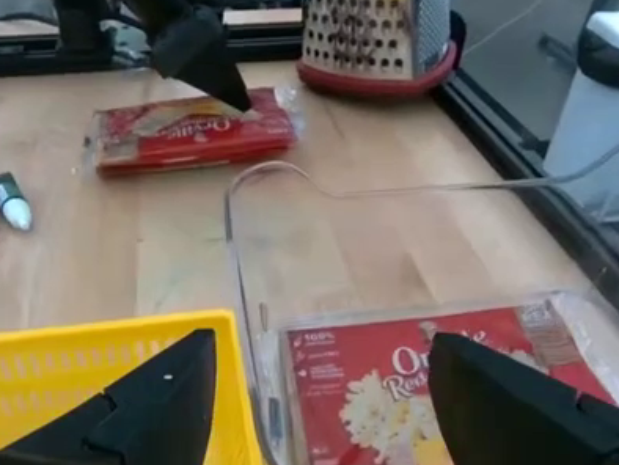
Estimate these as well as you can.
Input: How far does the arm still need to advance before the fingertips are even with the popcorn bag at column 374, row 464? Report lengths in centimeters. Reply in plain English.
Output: Projected onto the approach axis, the distance from the fingertips to the popcorn bag at column 374, row 464 comes to 8.4 cm.
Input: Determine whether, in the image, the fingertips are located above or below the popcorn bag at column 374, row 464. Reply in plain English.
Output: In the image, the fingertips are above the popcorn bag at column 374, row 464.
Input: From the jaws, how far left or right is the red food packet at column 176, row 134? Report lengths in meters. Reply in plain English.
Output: The side-to-side move that centers the gripper on the red food packet at column 176, row 134 is 0.089 m left.
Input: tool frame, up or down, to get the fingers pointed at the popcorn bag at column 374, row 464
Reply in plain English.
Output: In the gripper's frame, the vertical direction toward the popcorn bag at column 374, row 464 is down.
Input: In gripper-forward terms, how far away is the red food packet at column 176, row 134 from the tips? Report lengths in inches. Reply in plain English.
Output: The fingertips would draw level with the red food packet at column 176, row 134 after a forward move of 13.0 in.
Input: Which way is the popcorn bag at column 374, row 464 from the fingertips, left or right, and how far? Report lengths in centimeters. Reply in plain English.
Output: With respect to the gripper tips, the lateral displacement of the popcorn bag at column 374, row 464 is 3.5 cm right.
